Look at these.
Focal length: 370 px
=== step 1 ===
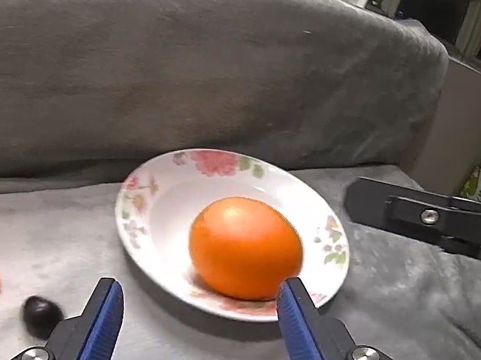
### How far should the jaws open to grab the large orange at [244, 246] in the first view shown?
0.074 m

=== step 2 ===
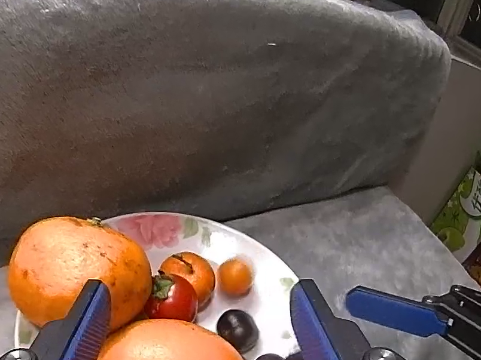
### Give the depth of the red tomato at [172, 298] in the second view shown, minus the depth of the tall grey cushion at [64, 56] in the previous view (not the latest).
-0.043 m

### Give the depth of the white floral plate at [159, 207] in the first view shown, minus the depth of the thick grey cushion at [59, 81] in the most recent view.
0.123 m

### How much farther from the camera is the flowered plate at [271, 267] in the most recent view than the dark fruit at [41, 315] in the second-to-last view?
0.060 m

